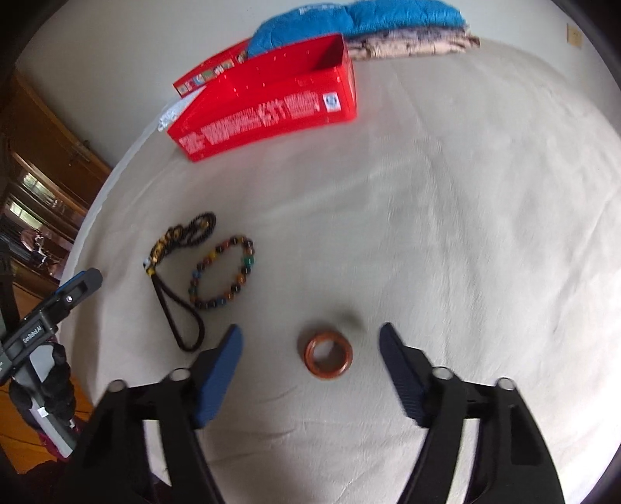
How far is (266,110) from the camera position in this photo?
22.4cm

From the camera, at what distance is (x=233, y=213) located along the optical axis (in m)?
0.219

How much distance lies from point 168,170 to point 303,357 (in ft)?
1.231

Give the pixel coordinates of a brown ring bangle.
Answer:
[327,354]

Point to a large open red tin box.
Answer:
(271, 100)

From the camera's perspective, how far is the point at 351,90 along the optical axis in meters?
0.209

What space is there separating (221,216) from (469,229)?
0.218 m

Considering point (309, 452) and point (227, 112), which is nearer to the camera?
point (309, 452)

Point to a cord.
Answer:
[181,237]

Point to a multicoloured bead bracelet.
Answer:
(224, 274)

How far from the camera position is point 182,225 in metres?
0.244

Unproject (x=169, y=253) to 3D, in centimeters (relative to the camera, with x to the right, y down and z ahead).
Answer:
(-15.7, -1.1, 23.1)

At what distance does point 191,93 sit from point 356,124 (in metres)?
0.595

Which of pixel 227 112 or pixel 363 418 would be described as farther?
pixel 227 112

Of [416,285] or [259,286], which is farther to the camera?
[259,286]

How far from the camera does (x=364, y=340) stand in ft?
0.444

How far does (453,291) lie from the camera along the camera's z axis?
12.9 centimetres

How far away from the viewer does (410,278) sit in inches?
5.58

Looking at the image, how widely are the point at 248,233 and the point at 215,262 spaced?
0.039 metres

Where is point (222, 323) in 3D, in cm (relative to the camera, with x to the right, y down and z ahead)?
(-6.7, 4.6, 17.1)

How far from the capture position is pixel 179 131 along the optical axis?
0.248 metres
